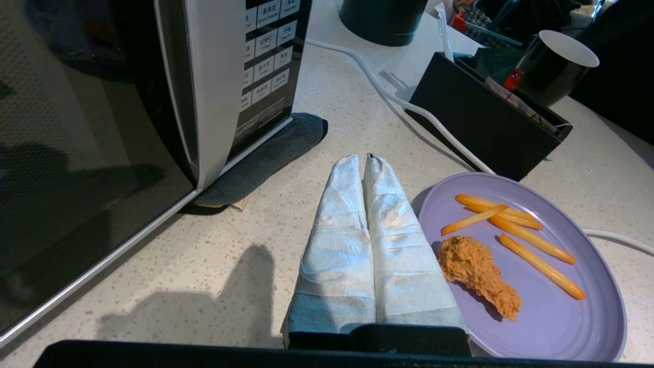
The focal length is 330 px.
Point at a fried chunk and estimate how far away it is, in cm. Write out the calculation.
Location: (477, 273)
Opposite edges: (439, 245), (521, 300)
Apparent span = sqrt((521 - 439)^2 + (300 - 245)^2) = 99 px
Actual span: about 8.3 cm
Distance = focal length * actual span / apparent span = 330 * 8.3 / 99 = 27.7 cm
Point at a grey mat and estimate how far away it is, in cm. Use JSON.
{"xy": [265, 153], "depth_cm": 31.4}
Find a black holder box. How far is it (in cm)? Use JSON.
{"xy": [486, 118], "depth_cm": 37.4}
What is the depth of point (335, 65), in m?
0.48
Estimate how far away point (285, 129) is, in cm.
33.4
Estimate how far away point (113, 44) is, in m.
0.14
